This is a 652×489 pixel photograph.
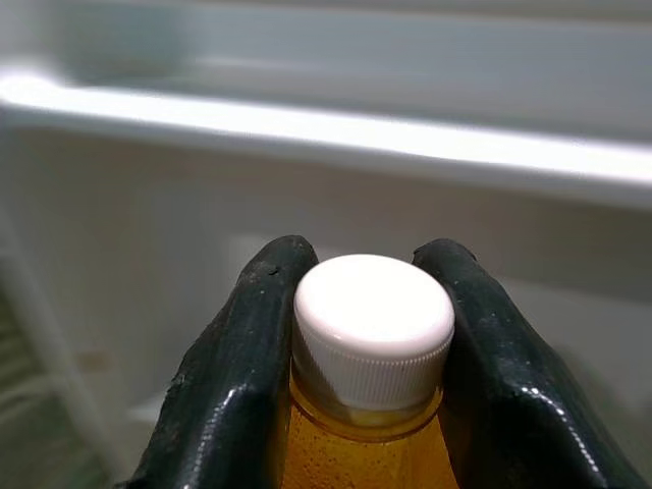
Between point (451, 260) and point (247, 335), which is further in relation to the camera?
point (451, 260)

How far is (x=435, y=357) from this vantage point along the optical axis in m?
0.066

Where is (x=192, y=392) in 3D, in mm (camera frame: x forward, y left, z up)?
(58, 19, -21)

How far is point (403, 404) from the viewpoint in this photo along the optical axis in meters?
0.068

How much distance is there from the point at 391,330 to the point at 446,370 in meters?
0.016

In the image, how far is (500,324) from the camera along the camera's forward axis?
2.57 inches

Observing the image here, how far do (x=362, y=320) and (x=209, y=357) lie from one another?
0.95 inches

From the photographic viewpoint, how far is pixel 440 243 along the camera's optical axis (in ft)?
0.306

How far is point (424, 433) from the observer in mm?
76

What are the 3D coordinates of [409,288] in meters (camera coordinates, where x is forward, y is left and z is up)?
(0.074, -0.015, -0.009)

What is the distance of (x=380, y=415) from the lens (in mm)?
68

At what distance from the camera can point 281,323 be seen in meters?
0.068

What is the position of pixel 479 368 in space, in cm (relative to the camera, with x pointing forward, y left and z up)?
(6.2, -2.3, -1.9)

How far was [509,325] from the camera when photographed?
65mm

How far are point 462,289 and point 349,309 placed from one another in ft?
0.069

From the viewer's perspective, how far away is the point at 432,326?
0.218ft

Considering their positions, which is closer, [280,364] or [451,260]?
[280,364]

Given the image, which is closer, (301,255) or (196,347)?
(196,347)
